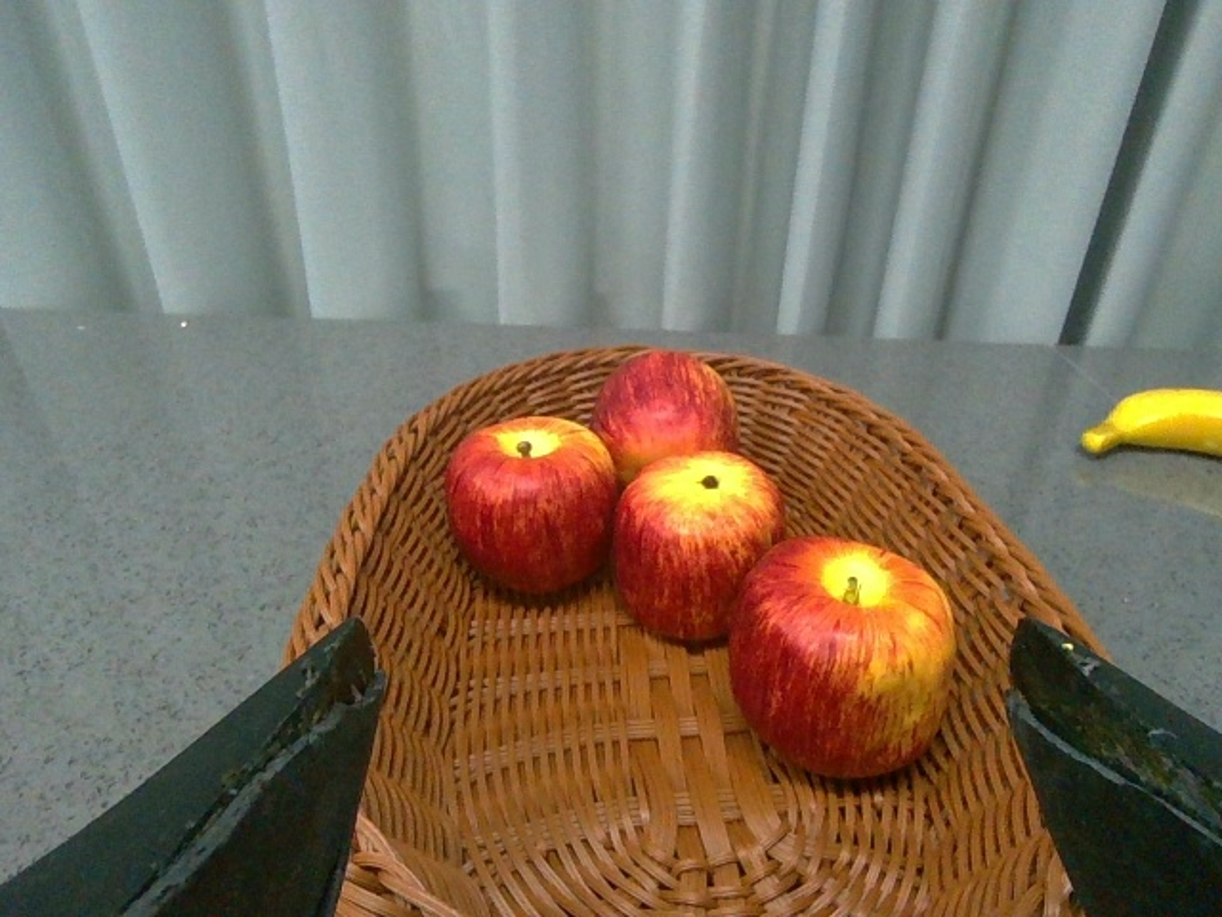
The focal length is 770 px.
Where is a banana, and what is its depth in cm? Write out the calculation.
Pixel: (1159, 419)
Endpoints: (1151, 447), (1152, 391)
Apparent size = √((1152 − 1151)² + (447 − 391)²) = 56 px
True size ≈ 3.4 cm
Depth = focal length × true size / apparent size = 770 × 3.4 / 56 = 46.8 cm
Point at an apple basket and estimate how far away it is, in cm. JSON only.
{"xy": [569, 765], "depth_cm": 24.9}
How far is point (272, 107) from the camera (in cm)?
60.6
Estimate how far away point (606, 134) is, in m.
0.609
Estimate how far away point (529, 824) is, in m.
0.230
